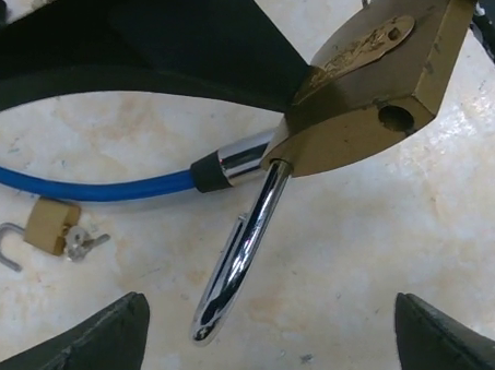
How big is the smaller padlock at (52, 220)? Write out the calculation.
Real size ≈ 3.5 cm
Opposite edges: (40, 248), (61, 202)
Size in the image = √((61 − 40)² + (248 − 202)²) = 51 px
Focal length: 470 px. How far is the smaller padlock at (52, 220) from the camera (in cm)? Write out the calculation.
Distance from the camera = focal length × real size ÷ size in the image = 470 × 3.5 ÷ 51 = 32.3 cm
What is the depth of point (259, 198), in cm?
14.5
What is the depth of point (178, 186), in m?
0.291
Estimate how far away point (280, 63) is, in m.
0.166
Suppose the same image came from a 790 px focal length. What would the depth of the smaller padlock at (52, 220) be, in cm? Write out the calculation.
Distance from the camera = focal length × real size ÷ size in the image = 790 × 3.5 ÷ 51 = 54.2 cm
